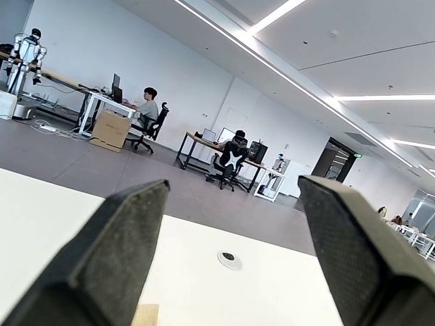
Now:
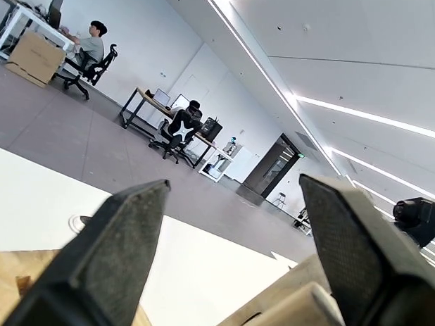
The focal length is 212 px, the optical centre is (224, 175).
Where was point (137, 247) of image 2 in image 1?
on the gripper
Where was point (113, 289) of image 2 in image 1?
on the gripper
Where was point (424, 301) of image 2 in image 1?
on the gripper
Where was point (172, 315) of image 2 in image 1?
out of view
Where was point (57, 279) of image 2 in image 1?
on the gripper
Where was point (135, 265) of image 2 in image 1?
on the gripper
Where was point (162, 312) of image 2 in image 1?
out of view
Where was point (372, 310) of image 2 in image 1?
on the gripper
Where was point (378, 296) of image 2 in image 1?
on the gripper
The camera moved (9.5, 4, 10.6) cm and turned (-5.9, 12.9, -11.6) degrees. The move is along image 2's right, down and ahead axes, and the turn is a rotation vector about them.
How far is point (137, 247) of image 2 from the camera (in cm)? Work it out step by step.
Same point in image 1: it moves with the camera, so can't triangulate
Depth: about 7.1 cm
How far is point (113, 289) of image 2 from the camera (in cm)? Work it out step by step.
Same point in image 1: it moves with the camera, so can't triangulate
Depth: about 5.8 cm
